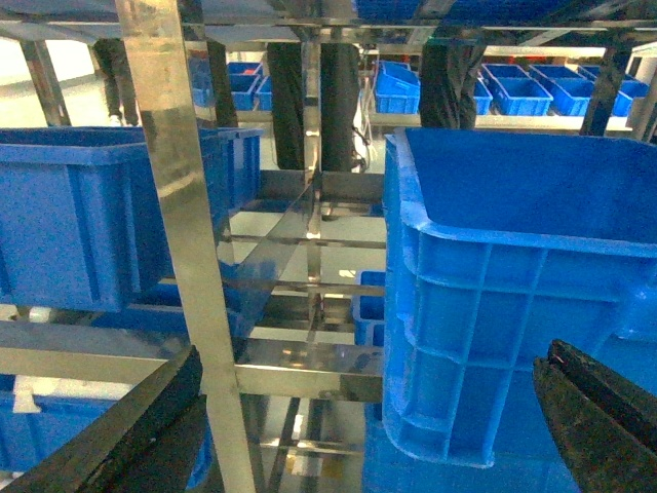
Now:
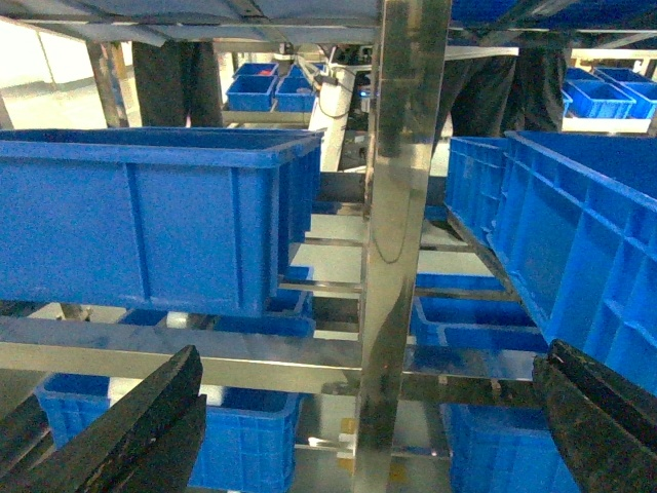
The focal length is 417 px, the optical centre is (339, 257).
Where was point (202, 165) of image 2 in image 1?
[39, 162]
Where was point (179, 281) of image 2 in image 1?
[35, 276]
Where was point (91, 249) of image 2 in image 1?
out of view
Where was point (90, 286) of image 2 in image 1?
out of view
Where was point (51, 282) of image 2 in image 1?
out of view
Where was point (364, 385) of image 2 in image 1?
hidden
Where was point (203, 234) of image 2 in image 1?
[50, 229]
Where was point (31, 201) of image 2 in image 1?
out of view
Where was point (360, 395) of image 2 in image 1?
hidden
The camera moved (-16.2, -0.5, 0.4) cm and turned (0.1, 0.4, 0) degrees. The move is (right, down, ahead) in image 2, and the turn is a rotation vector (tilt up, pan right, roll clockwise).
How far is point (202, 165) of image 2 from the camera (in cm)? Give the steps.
Same point in image 1: (39, 162)
Lens distortion: small
Without the rotation = (39, 162) rotated by (-0.1, -0.4, 0) degrees = (35, 162)
Disparity in x = 35 − 202 = -167 px
Pixels from centre = 35 − 339 = -304 px
Depth = (focal length × move right − pixels from centre × move ahead) ÷ disparity = (417 × (-16.2) − (-304) × 0.4) ÷ (-167) = (-6755.4 − (-121.6)) ÷ (-167) = -6633.8 ÷ (-167) = 39.7 cm
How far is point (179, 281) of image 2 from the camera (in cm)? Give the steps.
Same point in image 1: (35, 276)
Lens distortion: small
Without the rotation = (35, 276) rotated by (-0.1, -0.4, 0) degrees = (30, 277)
Disparity in x = 30 − 179 = -149 px
Pixels from centre = 30 − 339 = -309 px
Depth = (focal length × move right − pixels from centre × move ahead) ÷ disparity = (417 × (-16.2) − (-309) × 0.4) ÷ (-149) = (-6755.4 − (-123.6)) ÷ (-149) = -6631.8 ÷ (-149) = 44.5 cm
